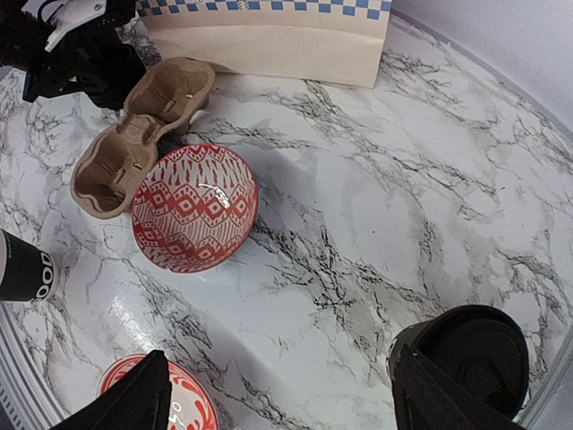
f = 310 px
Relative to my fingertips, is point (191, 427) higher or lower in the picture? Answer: lower
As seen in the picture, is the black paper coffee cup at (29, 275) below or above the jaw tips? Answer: above
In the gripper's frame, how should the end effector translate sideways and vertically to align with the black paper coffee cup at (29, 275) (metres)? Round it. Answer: left by 0.27 m / down by 0.08 m
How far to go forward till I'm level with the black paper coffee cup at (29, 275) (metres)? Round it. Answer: approx. 0.14 m
